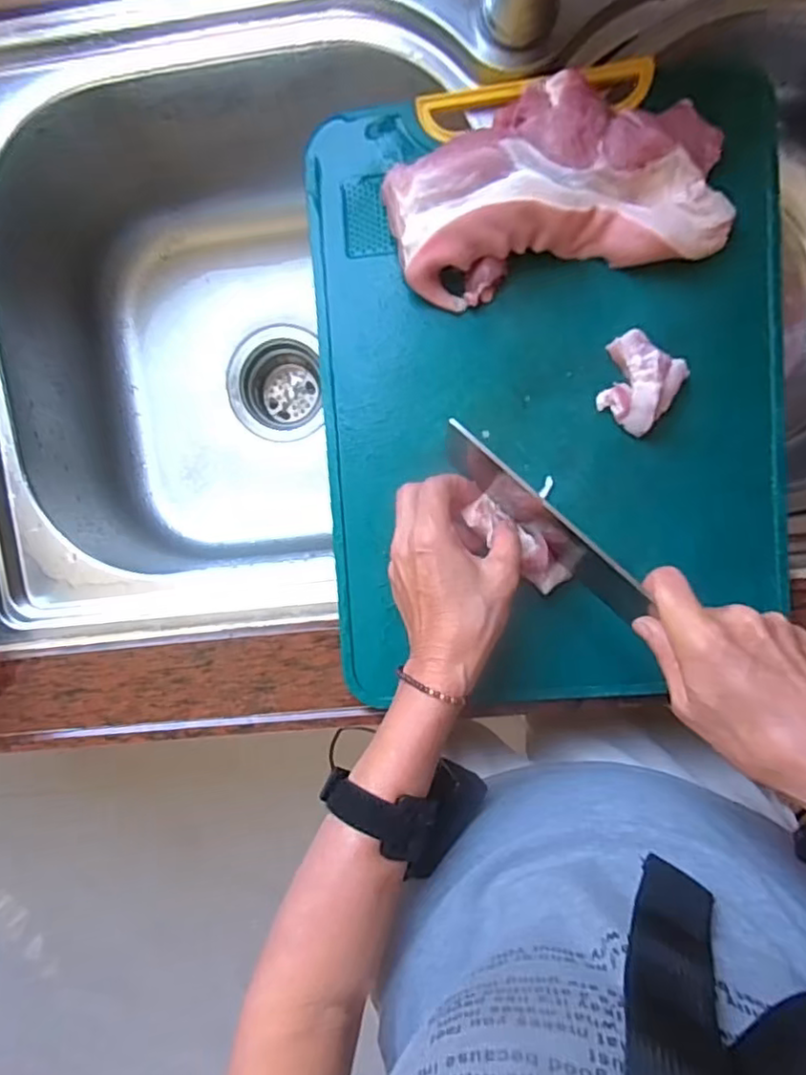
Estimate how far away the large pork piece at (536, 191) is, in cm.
38.3
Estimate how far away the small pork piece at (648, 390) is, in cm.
40.4
